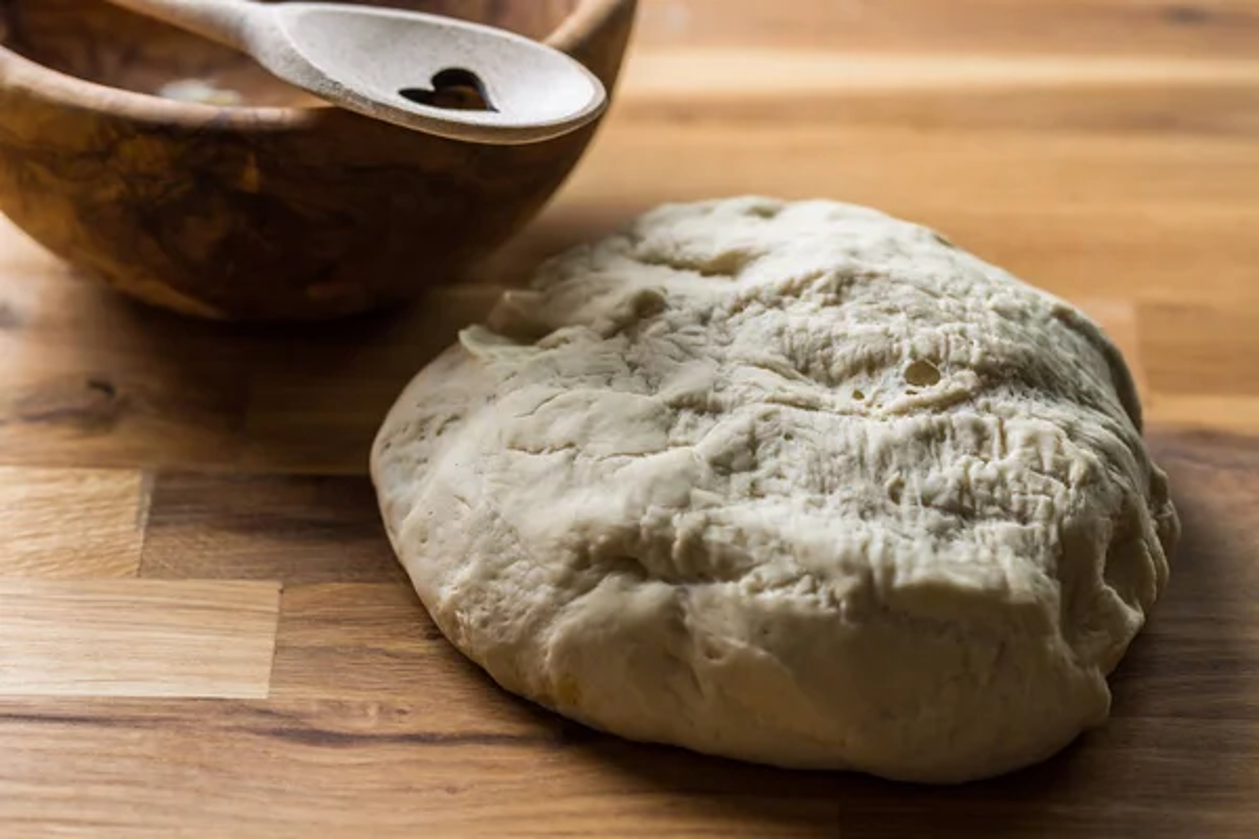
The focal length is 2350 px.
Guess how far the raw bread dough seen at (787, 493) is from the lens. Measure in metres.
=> 0.537 m.
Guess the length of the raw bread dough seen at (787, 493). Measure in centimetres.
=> 18.5 cm.
